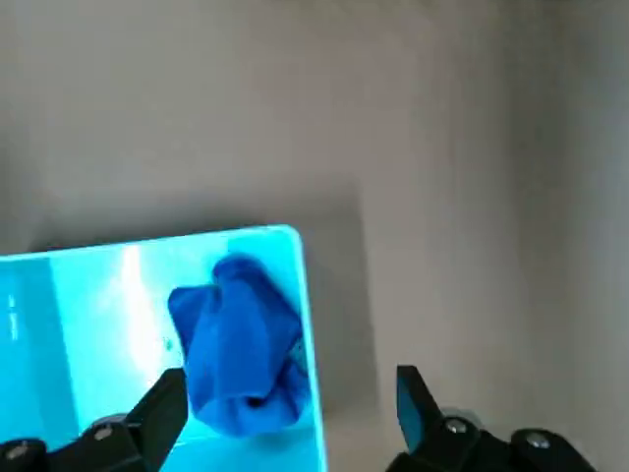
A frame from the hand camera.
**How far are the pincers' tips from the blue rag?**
Approx. 8.3 inches.

